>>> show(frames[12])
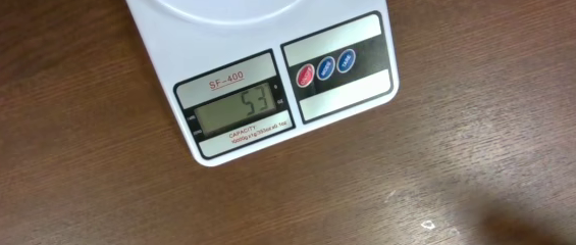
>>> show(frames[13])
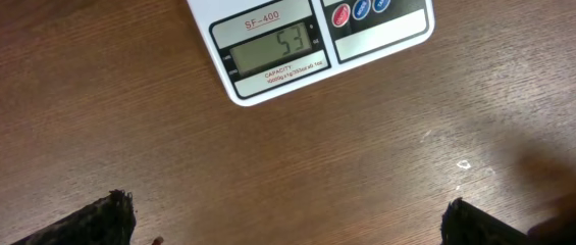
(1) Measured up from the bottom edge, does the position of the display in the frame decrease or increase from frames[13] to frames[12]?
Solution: Decrease
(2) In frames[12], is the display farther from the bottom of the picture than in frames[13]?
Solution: No
